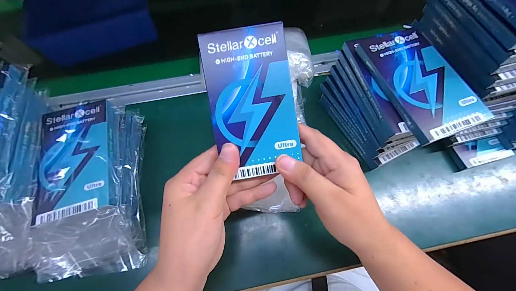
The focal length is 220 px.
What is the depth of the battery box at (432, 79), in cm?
24.0
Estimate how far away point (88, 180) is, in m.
0.228
